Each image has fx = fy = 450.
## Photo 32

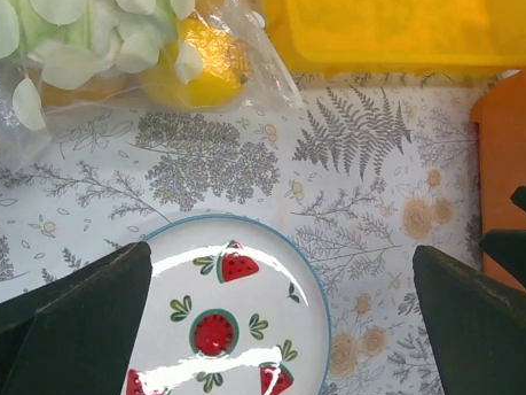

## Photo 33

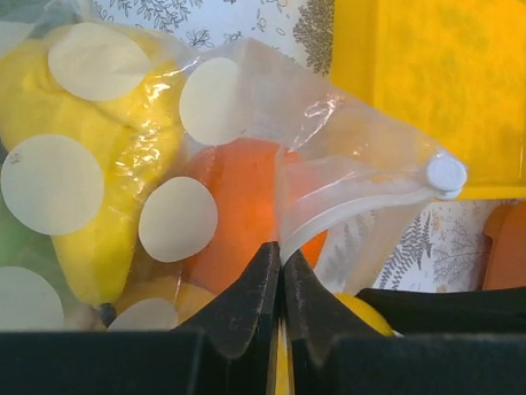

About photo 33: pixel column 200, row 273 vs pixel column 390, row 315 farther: pixel column 390, row 315
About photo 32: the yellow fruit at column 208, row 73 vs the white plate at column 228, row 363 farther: the white plate
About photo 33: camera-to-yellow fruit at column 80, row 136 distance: 151 mm
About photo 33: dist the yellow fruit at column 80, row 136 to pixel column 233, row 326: 99 mm
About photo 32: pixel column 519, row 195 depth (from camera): 313 mm
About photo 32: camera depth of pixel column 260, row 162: 412 mm
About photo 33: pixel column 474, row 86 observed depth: 480 mm
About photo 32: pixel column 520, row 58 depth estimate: 509 mm
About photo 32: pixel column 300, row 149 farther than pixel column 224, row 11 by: 119 mm
